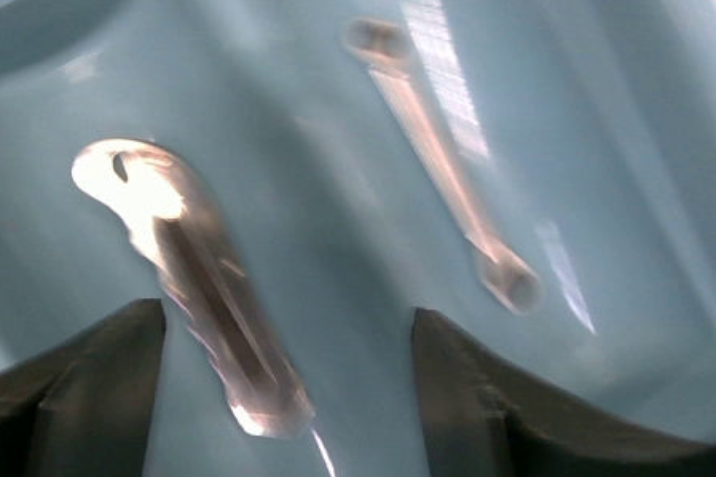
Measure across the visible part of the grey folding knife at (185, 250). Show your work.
Real size ≈ 14.2 cm
Edge pixels: (110, 140), (304, 425)
Size in pixels = √((304 - 110)² + (425 - 140)²) = 345 px
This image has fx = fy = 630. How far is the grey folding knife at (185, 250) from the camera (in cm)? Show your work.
Depth = focal length · real size / size in pixels = 630 · 14.2 / 345 = 25.9 cm
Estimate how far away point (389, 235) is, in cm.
26.7
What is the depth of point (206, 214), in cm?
25.5
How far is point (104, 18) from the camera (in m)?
0.236
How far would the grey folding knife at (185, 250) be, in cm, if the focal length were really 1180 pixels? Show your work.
Depth = focal length · real size / size in pixels = 1180 · 14.2 / 345 = 48.6 cm
